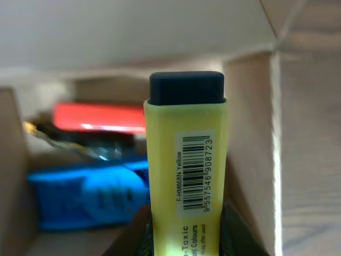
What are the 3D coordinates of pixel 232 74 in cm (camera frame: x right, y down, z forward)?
(4.9, -4.3, 19.3)

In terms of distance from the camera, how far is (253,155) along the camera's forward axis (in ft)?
0.540

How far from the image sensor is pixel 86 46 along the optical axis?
123 millimetres

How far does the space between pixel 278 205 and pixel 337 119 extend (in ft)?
0.497

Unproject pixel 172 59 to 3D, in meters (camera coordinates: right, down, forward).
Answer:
(0.001, -0.033, 0.119)

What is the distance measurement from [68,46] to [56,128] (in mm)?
94

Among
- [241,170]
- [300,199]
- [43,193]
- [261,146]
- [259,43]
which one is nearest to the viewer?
[259,43]

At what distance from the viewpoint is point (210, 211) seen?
0.077 m

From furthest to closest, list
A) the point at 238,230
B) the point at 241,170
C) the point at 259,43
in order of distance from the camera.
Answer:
1. the point at 241,170
2. the point at 259,43
3. the point at 238,230

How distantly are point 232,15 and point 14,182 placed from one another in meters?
0.199

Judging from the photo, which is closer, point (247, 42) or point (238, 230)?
point (238, 230)

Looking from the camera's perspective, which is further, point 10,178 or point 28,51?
point 10,178

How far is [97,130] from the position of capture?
18.7 centimetres

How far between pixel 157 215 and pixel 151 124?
0.030 m

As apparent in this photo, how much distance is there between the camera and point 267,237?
15.1 cm

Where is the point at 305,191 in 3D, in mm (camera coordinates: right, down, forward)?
(141, 66, 248)

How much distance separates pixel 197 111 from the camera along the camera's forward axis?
0.069 m

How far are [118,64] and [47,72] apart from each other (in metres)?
0.034

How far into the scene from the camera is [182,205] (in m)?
0.076

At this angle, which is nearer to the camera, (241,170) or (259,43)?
(259,43)

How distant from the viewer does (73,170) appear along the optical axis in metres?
0.208

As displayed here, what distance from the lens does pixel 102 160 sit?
8.42 inches

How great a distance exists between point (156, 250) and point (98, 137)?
4.85 inches
